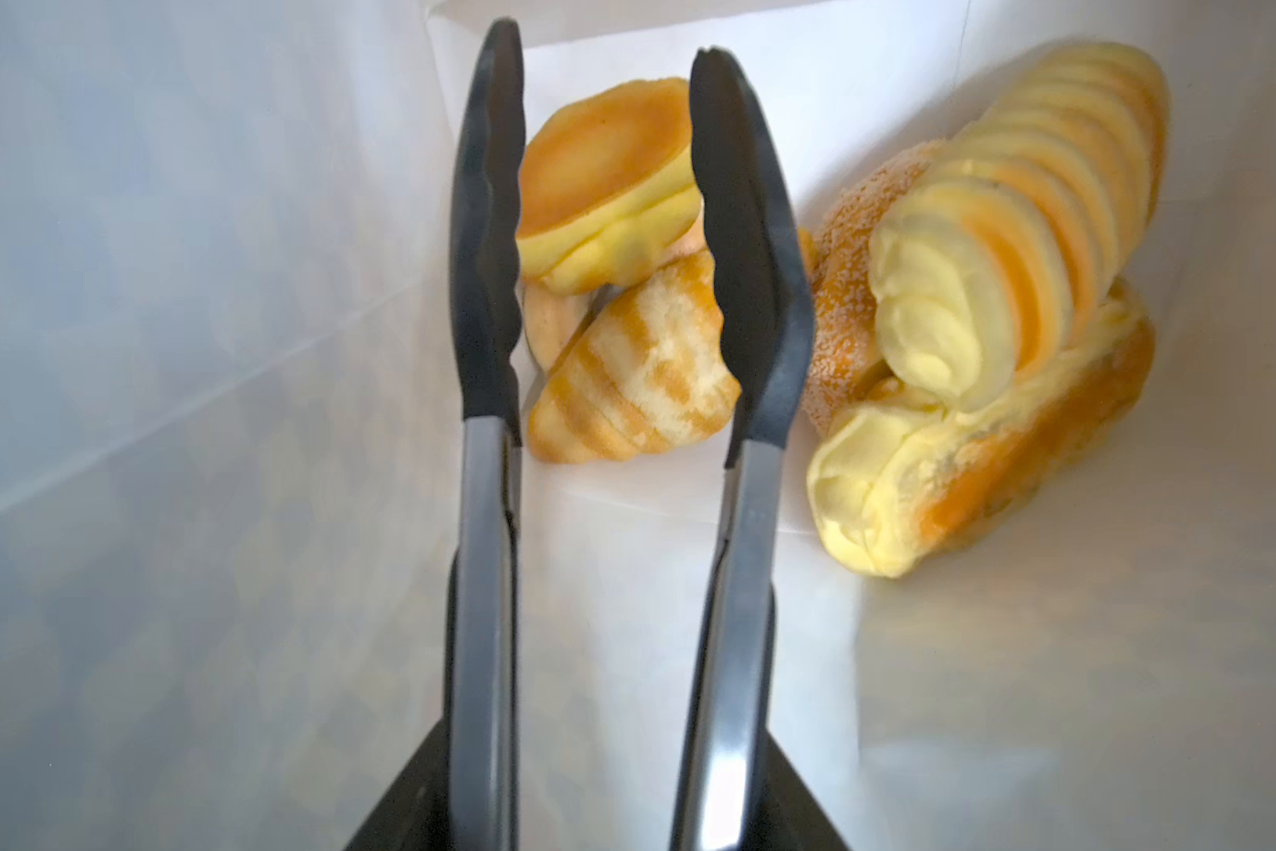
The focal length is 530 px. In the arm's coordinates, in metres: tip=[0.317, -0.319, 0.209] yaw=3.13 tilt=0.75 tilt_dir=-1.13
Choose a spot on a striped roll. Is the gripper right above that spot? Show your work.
Striped roll: pixel (634, 378)
Spot straight below the gripper: (591, 754)
Gap right in the image ~ -0.026 m (as if seen from straight overhead; perspective puts the point's pixel right of the landing spot)
Gap up in the image ~ 0.105 m
Image right, in the arm's axes = (cos(yaw), sin(yaw)) = (cos(3.13), sin(3.13)) = (-1.000, 0.012)
Image up, in the arm's axes = (-sin(yaw), cos(yaw)) = (-0.012, -1.000)
Move = gap right * image right + gap up * image up = -0.026 * (-1.000, 0.012) + 0.105 * (-0.012, -1.000) = (0.025, -0.105) m
Goal = tip + move = (0.317, -0.319) + (0.025, -0.105) = (0.342, -0.424) m
Length of the move = sqrt(0.025**2 + (-0.105)**2) = 0.108 m
Lined up (within 0.02 m)? 0.108 >= 0.02, so no
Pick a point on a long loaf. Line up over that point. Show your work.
Long loaf: pixel (974, 468)
Spot straight below the gripper: (591, 754)
Gap right in the image ~ 0.094 m
Gap up in the image ~ 0.061 m
Image right, in the arm's axes = (cos(yaw), sin(yaw)) = (cos(3.13), sin(3.13)) = (-1.000, 0.012)
Image up, in the arm's axes = (-sin(yaw), cos(yaw)) = (-0.012, -1.000)
Move = gap right * image right + gap up * image up = 0.094 * (-1.000, 0.012) + 0.061 * (-0.012, -1.000) = (-0.095, -0.060) m
Goal = tip + move = (0.317, -0.319) + (-0.095, -0.060) = (0.222, -0.379) m
Length of the move = sqrt((-0.095)**2 + (-0.060)**2) = 0.112 m
Lined up before moving (within 0.02 m)? 0.112 >= 0.02, so no
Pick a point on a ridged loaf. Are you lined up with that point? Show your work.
Ridged loaf: pixel (1013, 231)
Spot straight below the gripper: (591, 754)
Gap right in the image ~ 0.102 m
Gap up in the image ~ 0.121 m
Image right, in the arm's axes = (cos(yaw), sin(yaw)) = (cos(3.13), sin(3.13)) = (-1.000, 0.012)
Image up, in the arm's axes = (-sin(yaw), cos(yaw)) = (-0.012, -1.000)
Move = gap right * image right + gap up * image up = 0.102 * (-1.000, 0.012) + 0.121 * (-0.012, -1.000) = (-0.103, -0.120) m
Goal = tip + move = (0.317, -0.319) + (-0.103, -0.120) = (0.214, -0.439) m
Length of the move = sqrt((-0.103)**2 + (-0.120)**2) = 0.158 m
Lined up (within 0.02 m)? 0.158 >= 0.02, so no
